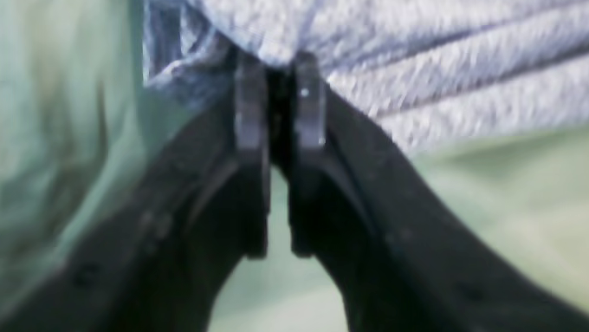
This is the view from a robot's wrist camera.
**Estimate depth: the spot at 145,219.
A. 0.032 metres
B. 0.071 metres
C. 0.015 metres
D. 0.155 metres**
B. 0.071 metres

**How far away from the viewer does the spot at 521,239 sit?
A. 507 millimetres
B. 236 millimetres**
B. 236 millimetres

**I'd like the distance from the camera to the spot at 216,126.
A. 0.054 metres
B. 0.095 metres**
B. 0.095 metres

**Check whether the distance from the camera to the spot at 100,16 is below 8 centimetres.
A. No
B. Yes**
A. No

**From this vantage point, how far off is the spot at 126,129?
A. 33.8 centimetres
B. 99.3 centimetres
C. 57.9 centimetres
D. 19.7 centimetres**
D. 19.7 centimetres

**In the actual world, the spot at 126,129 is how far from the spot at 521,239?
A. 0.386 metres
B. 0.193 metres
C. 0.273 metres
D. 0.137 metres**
B. 0.193 metres

